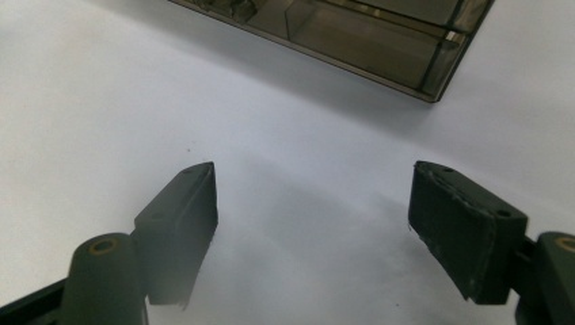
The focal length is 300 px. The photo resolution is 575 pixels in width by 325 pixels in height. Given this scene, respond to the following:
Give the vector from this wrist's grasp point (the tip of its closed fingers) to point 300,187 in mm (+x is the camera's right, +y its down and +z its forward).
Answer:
(-3, 4, 13)

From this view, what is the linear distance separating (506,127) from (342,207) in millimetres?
79

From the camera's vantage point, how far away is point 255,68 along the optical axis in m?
0.157

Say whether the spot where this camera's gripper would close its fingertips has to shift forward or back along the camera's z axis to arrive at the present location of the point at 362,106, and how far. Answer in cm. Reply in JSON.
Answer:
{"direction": "forward", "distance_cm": 2.6}

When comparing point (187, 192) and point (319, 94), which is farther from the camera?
point (319, 94)

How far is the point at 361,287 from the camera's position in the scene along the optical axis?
106 millimetres

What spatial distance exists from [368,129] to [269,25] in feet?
0.254

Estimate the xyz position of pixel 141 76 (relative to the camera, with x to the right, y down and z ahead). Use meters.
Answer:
(-0.082, -0.049, 0.166)

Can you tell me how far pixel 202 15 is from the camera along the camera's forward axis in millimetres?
182

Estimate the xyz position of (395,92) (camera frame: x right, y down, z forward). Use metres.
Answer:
(0.051, -0.033, 0.139)

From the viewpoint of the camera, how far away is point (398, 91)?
0.458ft

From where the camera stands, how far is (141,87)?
0.532 ft

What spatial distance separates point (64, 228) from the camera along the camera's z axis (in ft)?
0.432

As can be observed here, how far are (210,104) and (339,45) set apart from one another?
7.0cm

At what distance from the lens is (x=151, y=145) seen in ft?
0.475

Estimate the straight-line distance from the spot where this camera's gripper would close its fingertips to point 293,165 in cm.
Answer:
1.9

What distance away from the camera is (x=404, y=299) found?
4.05 inches

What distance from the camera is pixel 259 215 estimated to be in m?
0.122

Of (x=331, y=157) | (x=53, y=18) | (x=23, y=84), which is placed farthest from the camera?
(x=53, y=18)

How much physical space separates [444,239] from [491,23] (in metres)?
0.133

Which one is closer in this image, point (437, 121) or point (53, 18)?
point (437, 121)

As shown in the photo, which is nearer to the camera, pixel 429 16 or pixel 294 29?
pixel 429 16

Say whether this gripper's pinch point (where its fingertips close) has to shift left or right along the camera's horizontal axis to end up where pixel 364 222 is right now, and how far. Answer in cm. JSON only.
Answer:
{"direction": "right", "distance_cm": 2.1}

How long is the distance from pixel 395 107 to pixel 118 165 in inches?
5.30

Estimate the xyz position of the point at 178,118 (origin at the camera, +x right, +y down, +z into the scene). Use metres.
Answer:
(-0.055, -0.022, 0.150)

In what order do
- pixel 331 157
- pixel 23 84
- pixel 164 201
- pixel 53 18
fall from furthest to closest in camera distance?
pixel 53 18 → pixel 23 84 → pixel 331 157 → pixel 164 201

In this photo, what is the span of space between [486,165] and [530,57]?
6.5 cm
